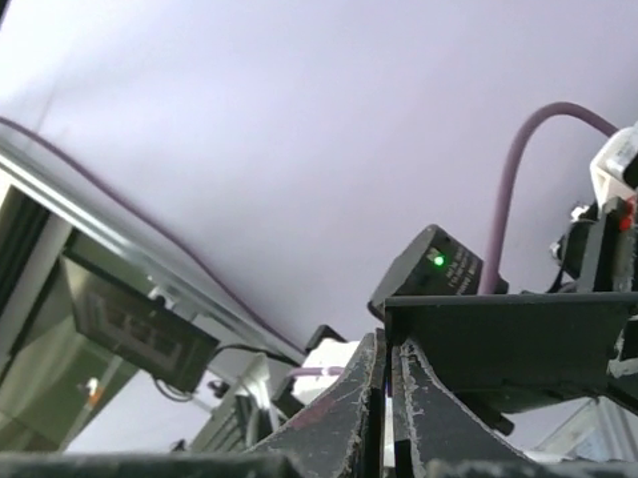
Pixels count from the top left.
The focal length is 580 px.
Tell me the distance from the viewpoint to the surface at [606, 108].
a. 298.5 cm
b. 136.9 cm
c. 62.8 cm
c

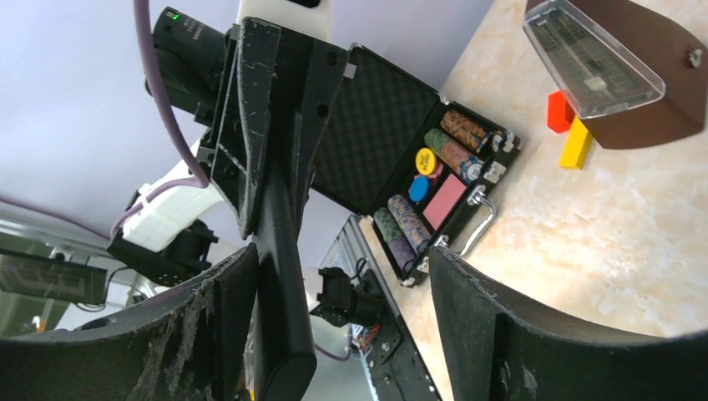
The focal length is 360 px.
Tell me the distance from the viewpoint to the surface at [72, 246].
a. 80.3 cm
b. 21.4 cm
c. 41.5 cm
a

